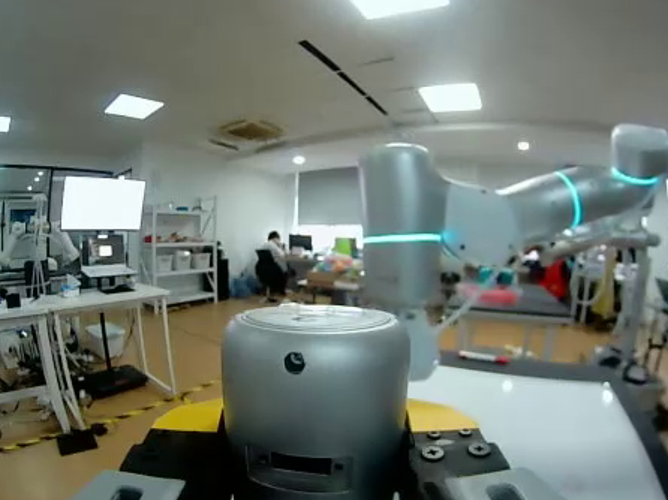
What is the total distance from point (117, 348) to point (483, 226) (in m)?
2.82

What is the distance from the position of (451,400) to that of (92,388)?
2.21 meters

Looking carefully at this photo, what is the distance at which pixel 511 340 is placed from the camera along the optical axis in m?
2.85

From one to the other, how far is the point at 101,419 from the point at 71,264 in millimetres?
1516

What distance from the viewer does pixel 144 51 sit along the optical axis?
1902mm

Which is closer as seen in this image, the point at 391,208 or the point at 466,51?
the point at 391,208

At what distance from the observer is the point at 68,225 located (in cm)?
147.5

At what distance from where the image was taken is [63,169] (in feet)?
12.26

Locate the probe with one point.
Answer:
(316, 361)

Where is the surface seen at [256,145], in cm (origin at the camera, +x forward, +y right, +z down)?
(491.2, -124.7, -172.0)

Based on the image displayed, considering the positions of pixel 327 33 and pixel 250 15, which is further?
pixel 327 33

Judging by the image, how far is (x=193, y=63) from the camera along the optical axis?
7.454 feet

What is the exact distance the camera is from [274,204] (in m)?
5.94

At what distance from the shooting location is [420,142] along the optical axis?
428.6cm

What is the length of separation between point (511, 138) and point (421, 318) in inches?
169.56

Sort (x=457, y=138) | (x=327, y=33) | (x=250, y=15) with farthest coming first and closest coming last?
(x=457, y=138)
(x=327, y=33)
(x=250, y=15)

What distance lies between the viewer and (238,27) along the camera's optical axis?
185.6 centimetres

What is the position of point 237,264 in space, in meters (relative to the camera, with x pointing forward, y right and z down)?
(5.407, -1.696, 0.243)
